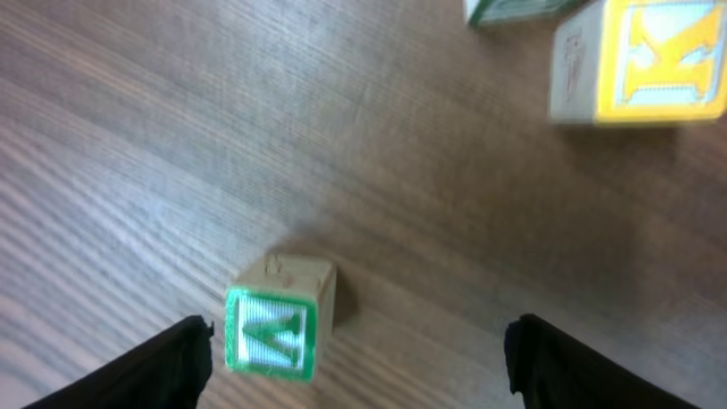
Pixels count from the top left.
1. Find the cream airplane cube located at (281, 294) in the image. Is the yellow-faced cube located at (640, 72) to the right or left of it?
right
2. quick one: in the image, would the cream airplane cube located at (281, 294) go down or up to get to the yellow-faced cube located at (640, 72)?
up
